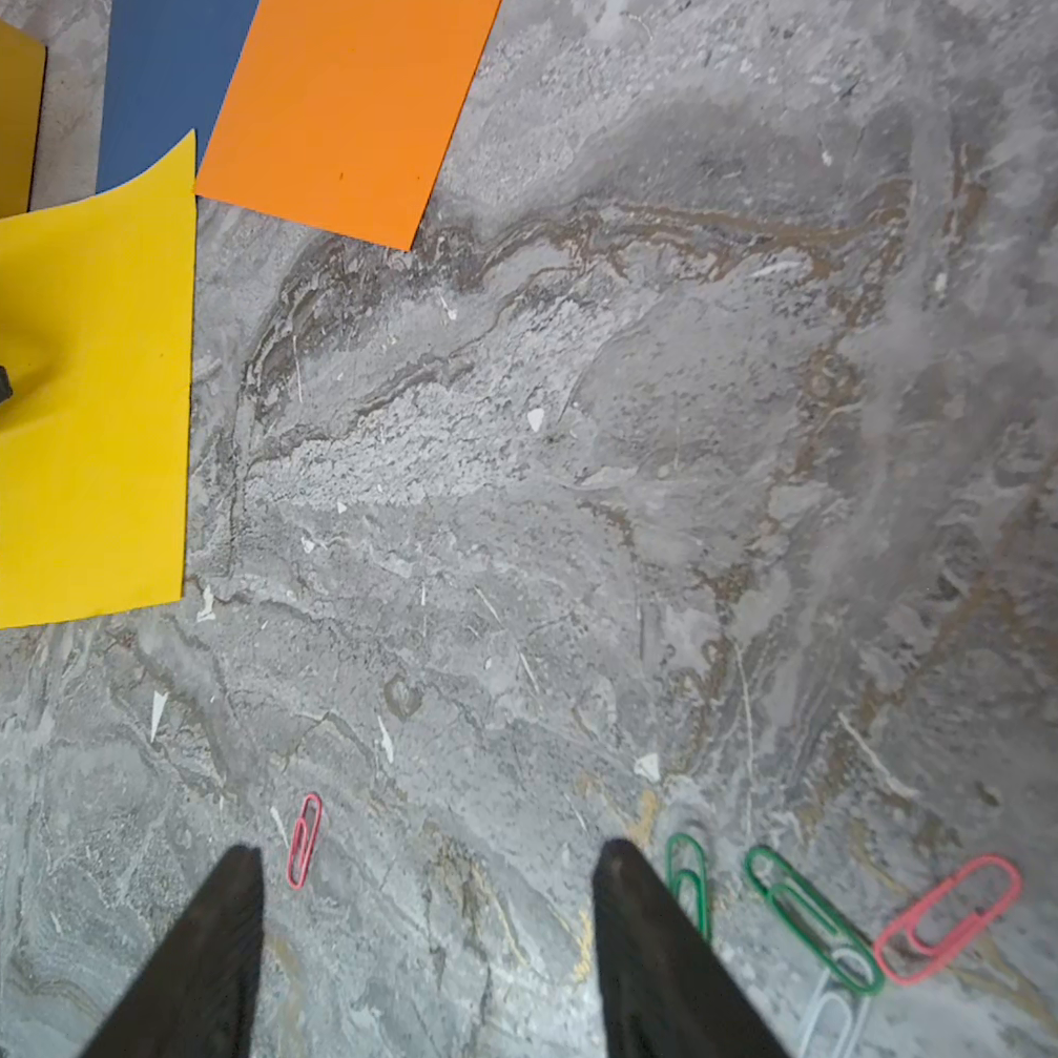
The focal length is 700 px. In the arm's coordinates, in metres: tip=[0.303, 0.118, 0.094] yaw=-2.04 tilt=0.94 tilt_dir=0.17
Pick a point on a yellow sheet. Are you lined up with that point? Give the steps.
Yellow sheet: pixel (91, 266)
Spot straight below the gripper: (675, 800)
Offset right in the image ≈ -0.292 m
Offset up in the image ≈ 0.221 m
Image right, in the arm's axes = (cos(yaw), sin(yaw)) = (cos(-2.04), sin(-2.04)) = (-0.452, -0.892)
Image up, in the arm's axes = (-sin(yaw), cos(yaw)) = (0.892, -0.452)
Move = offset right * image right + offset up * image up = -0.292 * (-0.452, -0.892) + 0.221 * (0.892, -0.452) = (0.329, 0.161) m
Goal = tip + move = (0.303, 0.118) + (0.329, 0.161) = (0.632, 0.279) m
Length of the move = sqrt(0.329^2 + 0.161^2) = 0.366 m
Lined up (within 0.02 m)? 0.366 >= 0.02, so no
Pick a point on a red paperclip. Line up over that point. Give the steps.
Red paperclip: pixel (302, 835)
Spot straight below the gripper: (675, 800)
Offset right in the image ≈ -0.125 m
Offset up in the image ≈ -0.023 m
Image right, in the arm's axes = (cos(yaw), sin(yaw)) = (cos(-2.04), sin(-2.04)) = (-0.452, -0.892)
Image up, in the arm's axes = (-sin(yaw), cos(yaw)) = (0.892, -0.452)
Move = offset right * image right + offset up * image up = -0.125 * (-0.452, -0.892) + (-0.023) * (0.892, -0.452) = (0.036, 0.122) m
Goal = tip + move = (0.303, 0.118) + (0.036, 0.122) = (0.339, 0.240) m
Length of the move = sqrt(0.036^2 + 0.122^2) = 0.127 m
Lined up to begin with (within 0.02 m)? 0.127 >= 0.02, so no
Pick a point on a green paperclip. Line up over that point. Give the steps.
Green paperclip: pixel (827, 918)
Spot straight below the gripper: (675, 800)
Offset right in the image ≈ 0.028 m
Offset up in the image ≈ -0.018 m
Image right, in the arm's axes = (cos(yaw), sin(yaw)) = (cos(-2.04), sin(-2.04)) = (-0.452, -0.892)
Image up, in the arm's axes = (-sin(yaw), cos(yaw)) = (0.892, -0.452)
Move = offset right * image right + offset up * image up = 0.028 * (-0.452, -0.892) + (-0.018) * (0.892, -0.452) = (-0.029, -0.017) m
Goal = tip + move = (0.303, 0.118) + (-0.029, -0.017) = (0.274, 0.101) m
Length of the move = sqrt((-0.029)^2 + (-0.017)^2) = 0.034 m
Lined up to begin with (within 0.02 m)? 0.034 >= 0.02, so no
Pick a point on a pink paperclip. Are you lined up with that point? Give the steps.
Pink paperclip: pixel (981, 918)
Spot straight below the gripper: (675, 800)
Offset right in the image ≈ 0.054 m
Offset up in the image ≈ -0.013 m
Image right, in the arm's axes = (cos(yaw), sin(yaw)) = (cos(-2.04), sin(-2.04)) = (-0.452, -0.892)
Image up, in the arm's axes = (-sin(yaw), cos(yaw)) = (0.892, -0.452)
Move = offset right * image right + offset up * image up = 0.054 * (-0.452, -0.892) + (-0.013) * (0.892, -0.452) = (-0.036, -0.042) m
Goal = tip + move = (0.303, 0.118) + (-0.036, -0.042) = (0.267, 0.076) m
Length of the move = sqrt((-0.036)^2 + (-0.042)^2) = 0.055 m
Lined up (within 0.02 m)? 0.055 >= 0.02, so no
